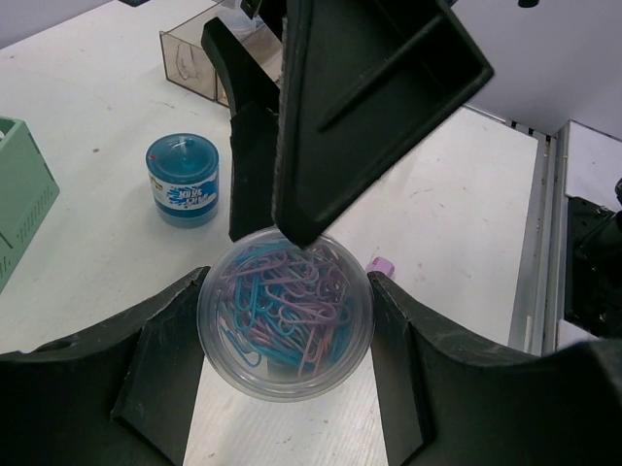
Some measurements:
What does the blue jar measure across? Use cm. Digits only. 5.8
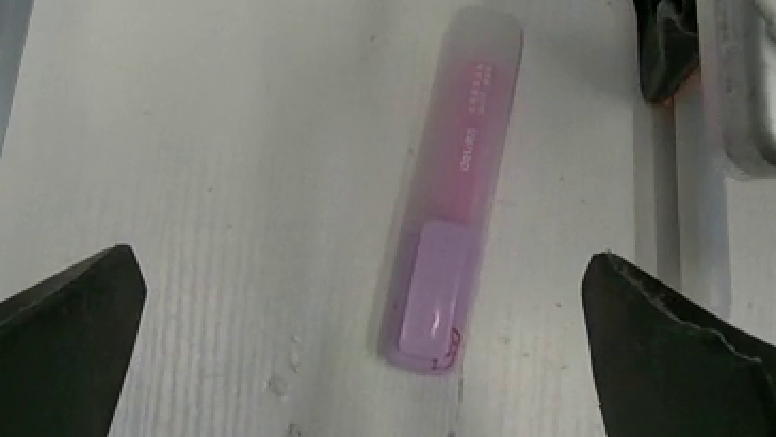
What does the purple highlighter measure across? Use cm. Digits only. 2.5
